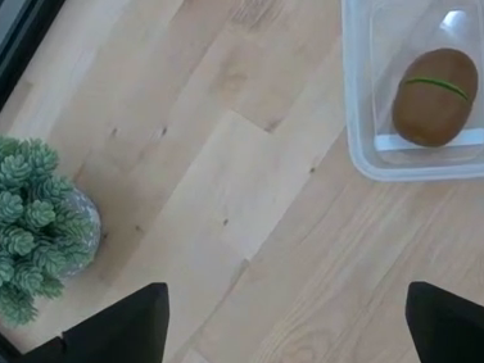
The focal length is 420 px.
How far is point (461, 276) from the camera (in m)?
0.311
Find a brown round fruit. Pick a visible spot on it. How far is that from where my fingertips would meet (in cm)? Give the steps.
Where the fingertips would meet: at (292, 304), depth ≈ 11.0 cm
Brown round fruit: at (437, 92), depth ≈ 27.4 cm
Forward = object depth − fingertip depth = 27.4 − 11.0 = 16.4 cm
Right of the fingertips ≈ 11.2 cm
Down from the fingertips ≈ -11.1 cm
Straight-line distance = √(forward² + right² + down²) = √(16.4² + 11.2² + (-11.1)²) = 22.8 cm
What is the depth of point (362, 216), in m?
0.330
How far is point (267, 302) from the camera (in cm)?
34.7
